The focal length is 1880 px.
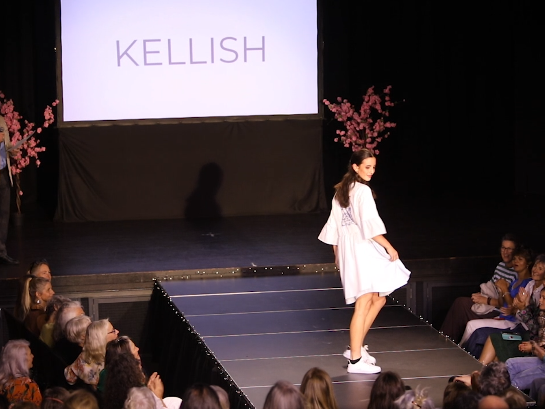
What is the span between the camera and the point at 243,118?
57.7 feet

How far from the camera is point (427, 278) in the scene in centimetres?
1360

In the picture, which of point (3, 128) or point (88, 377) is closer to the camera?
point (88, 377)

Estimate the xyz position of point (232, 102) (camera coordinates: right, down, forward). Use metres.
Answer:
(-0.38, -0.95, 17.50)

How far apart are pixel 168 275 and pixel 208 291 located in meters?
0.50

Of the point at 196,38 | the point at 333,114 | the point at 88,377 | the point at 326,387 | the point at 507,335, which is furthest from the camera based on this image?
the point at 333,114

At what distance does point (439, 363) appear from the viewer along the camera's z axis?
994cm

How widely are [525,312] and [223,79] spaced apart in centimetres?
670

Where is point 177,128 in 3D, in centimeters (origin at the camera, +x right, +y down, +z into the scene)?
(-88, -71, 1746)

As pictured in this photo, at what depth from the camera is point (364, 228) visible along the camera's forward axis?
9.46 meters

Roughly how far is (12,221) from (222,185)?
199cm

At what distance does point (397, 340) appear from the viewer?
35.6 feet

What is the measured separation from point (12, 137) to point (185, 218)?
1.79 metres

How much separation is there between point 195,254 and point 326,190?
598cm

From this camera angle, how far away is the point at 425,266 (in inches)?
531

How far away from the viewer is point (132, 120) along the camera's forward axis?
1734 centimetres

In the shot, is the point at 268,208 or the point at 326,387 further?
the point at 268,208

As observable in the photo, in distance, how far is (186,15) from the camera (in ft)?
56.5

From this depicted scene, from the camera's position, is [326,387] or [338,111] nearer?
[326,387]

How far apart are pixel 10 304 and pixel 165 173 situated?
4.87 m

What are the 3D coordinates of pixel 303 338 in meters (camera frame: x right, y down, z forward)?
(0.18, 0.78, 11.01)

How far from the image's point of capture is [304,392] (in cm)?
769

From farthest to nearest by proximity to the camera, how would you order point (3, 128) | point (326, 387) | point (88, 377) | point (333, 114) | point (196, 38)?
point (333, 114)
point (196, 38)
point (3, 128)
point (88, 377)
point (326, 387)
